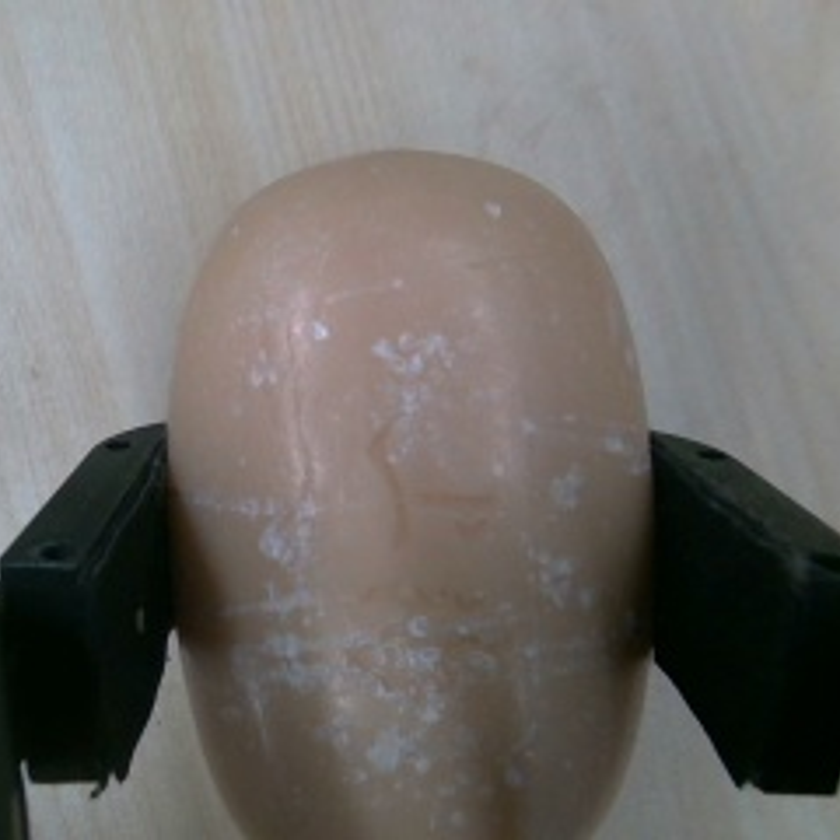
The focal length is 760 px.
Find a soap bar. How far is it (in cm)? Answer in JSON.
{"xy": [414, 491], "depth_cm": 7.2}
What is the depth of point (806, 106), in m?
0.132
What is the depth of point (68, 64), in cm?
12.5
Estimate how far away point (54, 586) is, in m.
0.065
